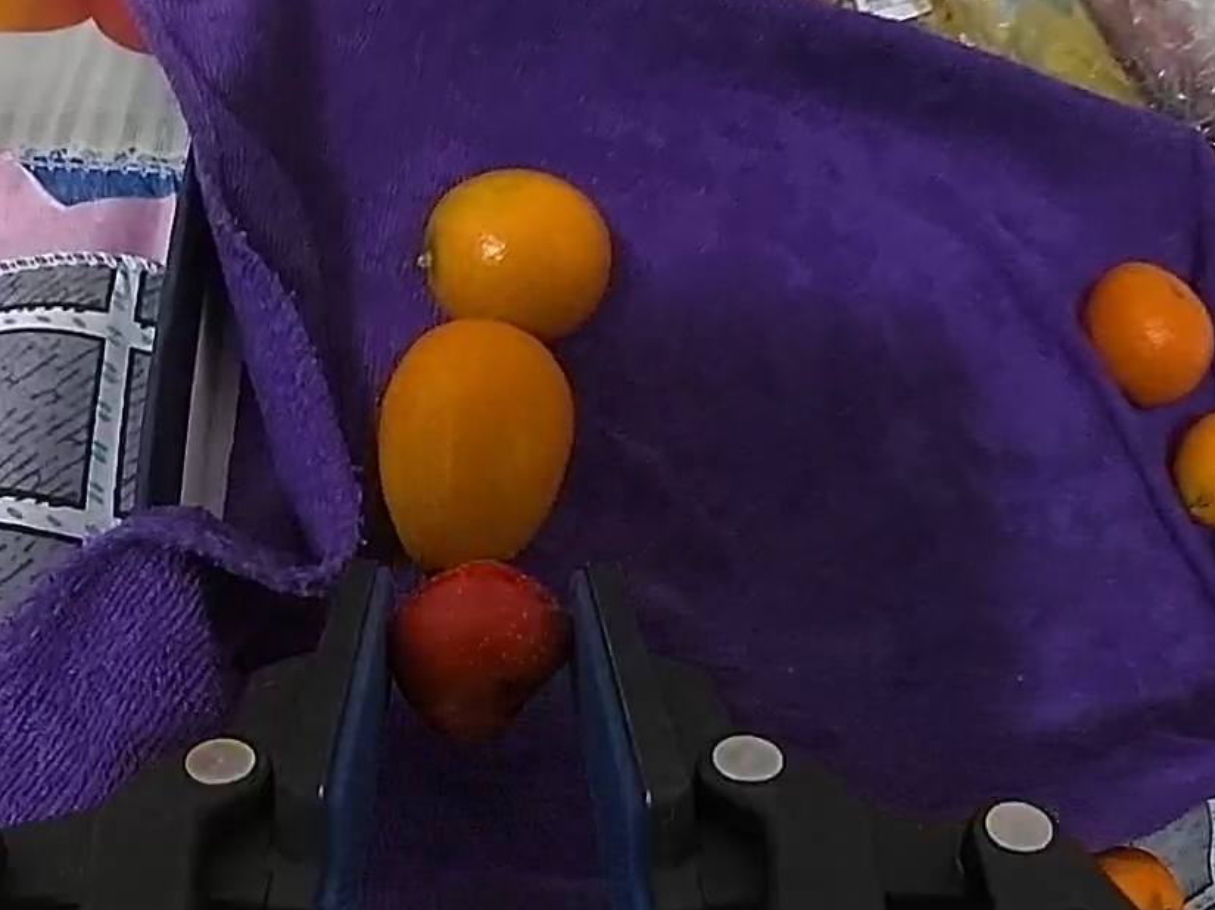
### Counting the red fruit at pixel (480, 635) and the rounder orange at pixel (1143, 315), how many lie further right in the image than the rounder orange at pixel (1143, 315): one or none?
None.

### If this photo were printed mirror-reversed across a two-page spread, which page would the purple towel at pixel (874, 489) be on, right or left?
Left.

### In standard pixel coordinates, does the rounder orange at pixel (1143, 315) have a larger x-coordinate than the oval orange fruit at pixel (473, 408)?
Yes.

